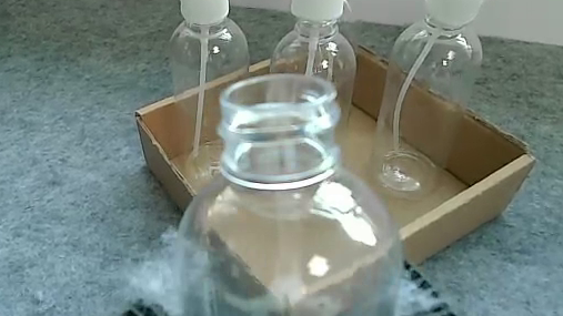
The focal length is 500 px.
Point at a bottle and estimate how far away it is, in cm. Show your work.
Position in the image: (436, 52)
Endpoints: (395, 44), (478, 69)
Span in pixels = √((478 - 395)² + (69 - 44)²) = 87 px
True span ≈ 3.8 cm
Distance = focal length × true span / span in pixels = 500 × 3.8 / 87 = 21.8 cm
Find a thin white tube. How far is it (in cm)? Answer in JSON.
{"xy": [204, 29], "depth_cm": 23.8}
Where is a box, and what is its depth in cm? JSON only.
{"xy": [491, 163], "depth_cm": 26.9}
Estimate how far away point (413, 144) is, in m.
0.262
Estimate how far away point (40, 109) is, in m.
0.368
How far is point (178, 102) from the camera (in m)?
0.276
